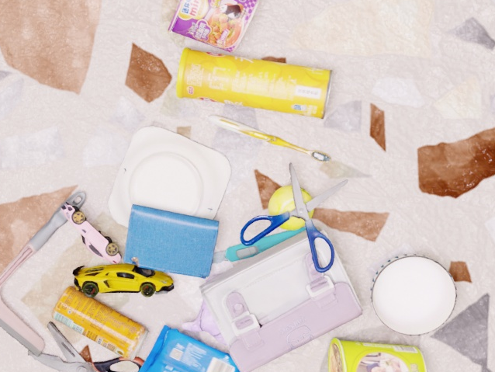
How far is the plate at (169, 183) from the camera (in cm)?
106.9
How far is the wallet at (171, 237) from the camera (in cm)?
105.6
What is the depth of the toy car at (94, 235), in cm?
107.3
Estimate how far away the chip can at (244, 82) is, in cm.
100.8
